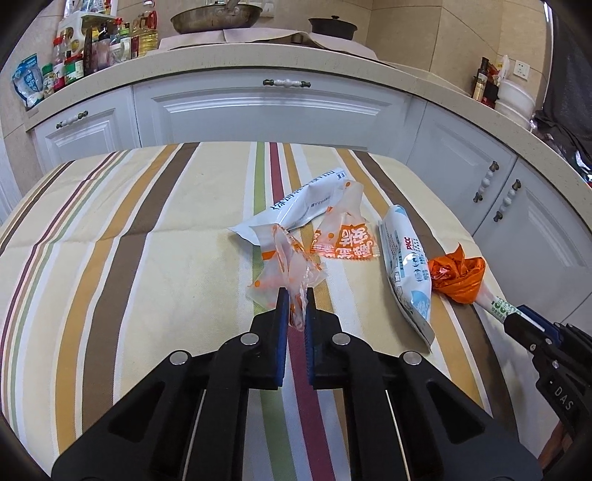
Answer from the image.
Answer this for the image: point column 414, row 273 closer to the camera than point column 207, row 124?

yes

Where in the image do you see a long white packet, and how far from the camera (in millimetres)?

column 306, row 201, 193 mm

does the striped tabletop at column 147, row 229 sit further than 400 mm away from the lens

no

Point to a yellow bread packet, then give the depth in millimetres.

No yellow bread packet in view, so I can't say.

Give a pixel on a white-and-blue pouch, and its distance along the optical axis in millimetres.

column 405, row 266, 154 mm

